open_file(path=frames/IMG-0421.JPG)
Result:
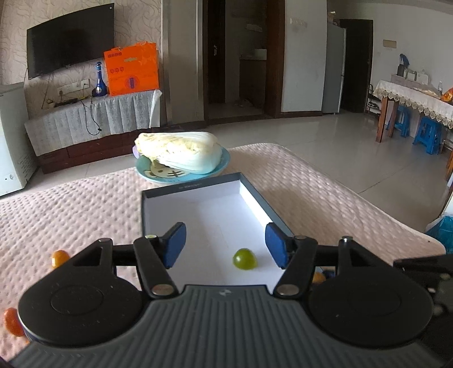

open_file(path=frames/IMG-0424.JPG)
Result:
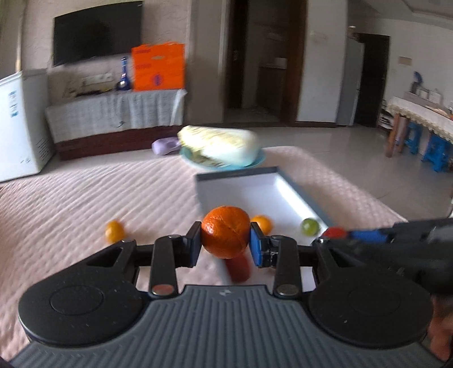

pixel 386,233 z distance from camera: 0.14 meters
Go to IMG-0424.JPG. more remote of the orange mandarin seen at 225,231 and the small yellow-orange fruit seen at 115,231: the small yellow-orange fruit
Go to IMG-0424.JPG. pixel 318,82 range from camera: 2.44 meters
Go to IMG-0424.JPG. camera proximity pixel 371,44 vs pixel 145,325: pixel 145,325
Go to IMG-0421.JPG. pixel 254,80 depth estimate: 2.96 meters
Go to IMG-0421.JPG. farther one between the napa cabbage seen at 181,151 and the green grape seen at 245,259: the napa cabbage
